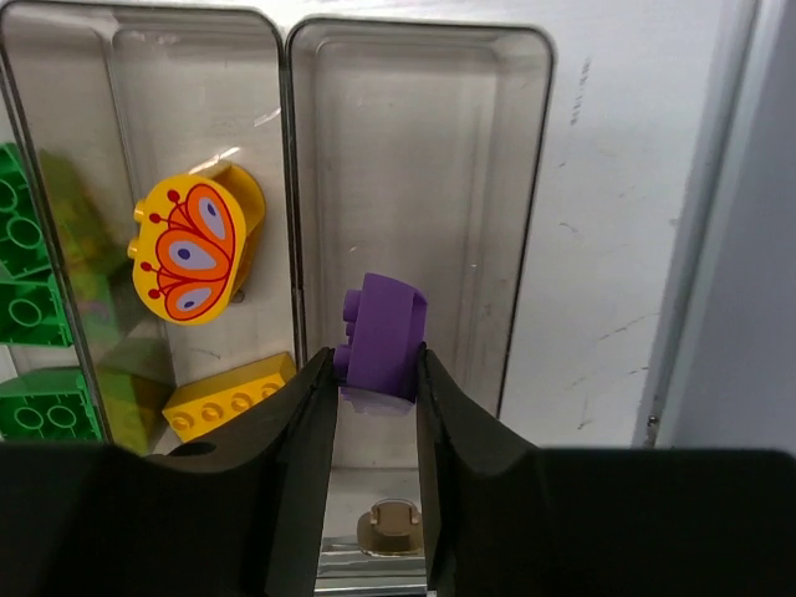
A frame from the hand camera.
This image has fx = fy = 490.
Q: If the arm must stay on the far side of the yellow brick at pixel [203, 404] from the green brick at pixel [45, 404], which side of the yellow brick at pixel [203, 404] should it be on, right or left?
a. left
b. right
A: b
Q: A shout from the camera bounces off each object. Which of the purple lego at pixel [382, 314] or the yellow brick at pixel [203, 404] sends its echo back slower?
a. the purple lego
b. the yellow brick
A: b
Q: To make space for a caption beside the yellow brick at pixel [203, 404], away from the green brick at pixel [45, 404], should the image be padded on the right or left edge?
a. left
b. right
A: b
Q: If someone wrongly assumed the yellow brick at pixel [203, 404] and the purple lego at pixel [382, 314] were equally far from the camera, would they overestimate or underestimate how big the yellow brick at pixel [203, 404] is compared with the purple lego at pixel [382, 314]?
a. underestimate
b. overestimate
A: a
